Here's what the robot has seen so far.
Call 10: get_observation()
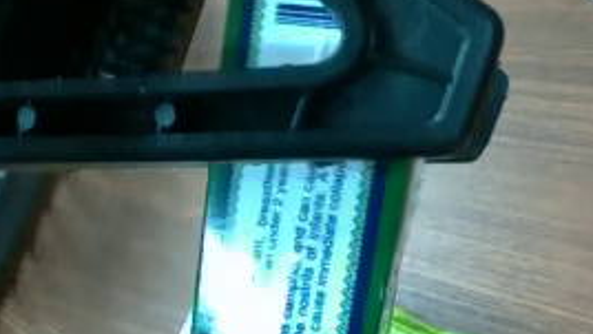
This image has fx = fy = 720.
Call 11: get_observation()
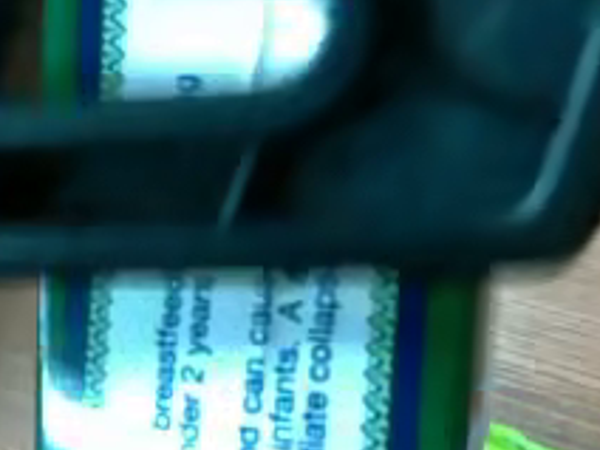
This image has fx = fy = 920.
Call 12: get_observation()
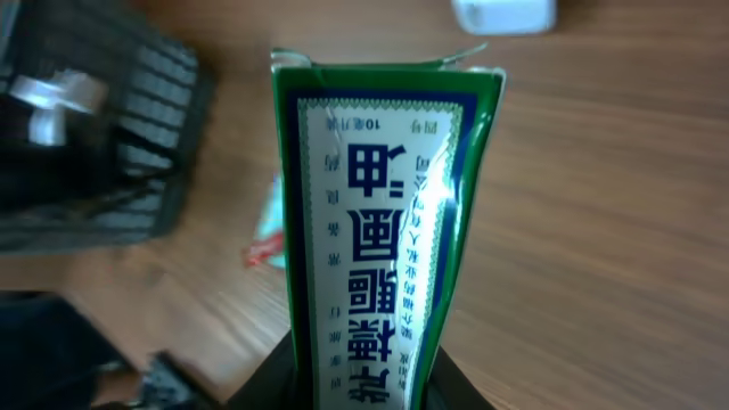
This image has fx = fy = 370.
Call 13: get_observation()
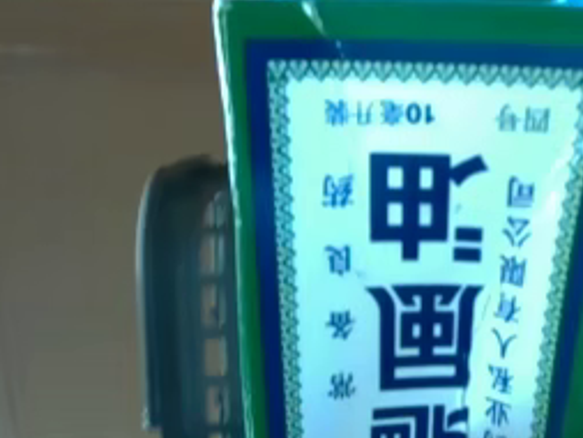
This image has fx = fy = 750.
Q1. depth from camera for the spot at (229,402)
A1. 0.52 m

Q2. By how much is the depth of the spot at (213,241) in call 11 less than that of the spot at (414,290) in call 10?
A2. 0.41 m

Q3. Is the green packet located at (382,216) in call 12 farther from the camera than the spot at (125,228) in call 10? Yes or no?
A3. No

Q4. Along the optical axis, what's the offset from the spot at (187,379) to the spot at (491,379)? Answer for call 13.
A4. -0.46 m

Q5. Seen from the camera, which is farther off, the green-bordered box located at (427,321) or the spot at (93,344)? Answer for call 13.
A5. The spot at (93,344)

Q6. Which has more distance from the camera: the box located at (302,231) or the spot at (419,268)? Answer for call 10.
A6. The spot at (419,268)

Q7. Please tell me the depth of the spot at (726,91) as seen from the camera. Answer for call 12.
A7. 0.30 m

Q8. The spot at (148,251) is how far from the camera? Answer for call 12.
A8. 0.68 m

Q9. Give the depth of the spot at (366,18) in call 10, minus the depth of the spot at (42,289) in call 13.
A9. -0.86 m

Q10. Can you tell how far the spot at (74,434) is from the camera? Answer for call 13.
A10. 0.96 m

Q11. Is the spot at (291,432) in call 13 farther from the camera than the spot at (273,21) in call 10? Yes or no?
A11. No

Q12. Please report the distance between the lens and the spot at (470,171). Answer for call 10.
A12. 0.46 m

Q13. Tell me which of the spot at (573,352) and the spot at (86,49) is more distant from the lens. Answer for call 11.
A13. The spot at (573,352)

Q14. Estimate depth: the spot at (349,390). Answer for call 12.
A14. 0.07 m

